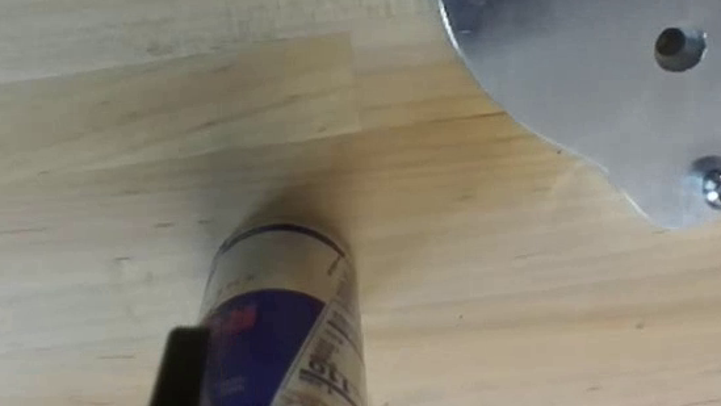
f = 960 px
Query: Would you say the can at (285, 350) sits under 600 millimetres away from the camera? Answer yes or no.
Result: yes
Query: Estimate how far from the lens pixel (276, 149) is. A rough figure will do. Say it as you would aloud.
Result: three hundred twenty-four millimetres
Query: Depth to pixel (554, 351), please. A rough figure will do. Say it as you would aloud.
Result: three hundred fifty-three millimetres
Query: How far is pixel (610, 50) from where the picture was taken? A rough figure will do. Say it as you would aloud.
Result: two hundred ninety-eight millimetres
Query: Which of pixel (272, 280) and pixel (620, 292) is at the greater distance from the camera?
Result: pixel (620, 292)
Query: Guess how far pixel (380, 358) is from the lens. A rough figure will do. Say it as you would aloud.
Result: three hundred fifty-two millimetres
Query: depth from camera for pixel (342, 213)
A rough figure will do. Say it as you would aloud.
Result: three hundred thirty-three millimetres
